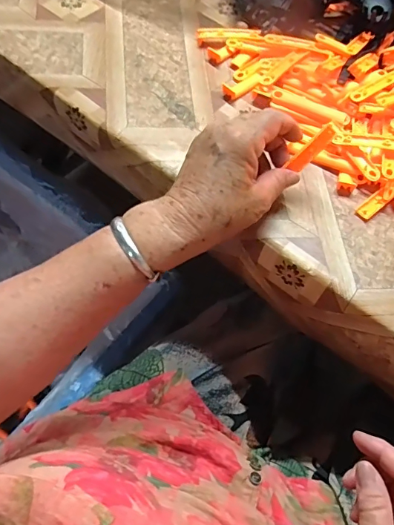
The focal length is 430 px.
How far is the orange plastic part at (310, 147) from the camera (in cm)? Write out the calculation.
Edge pixels: (289, 170), (335, 126)
True size ≈ 5.4 cm
Size in the image = √((335 − 289)² + (170 − 126)²) = 64 px
Distance from the camera = focal length × true size ÷ size in the image = 430 × 5.4 ÷ 64 = 36.3 cm
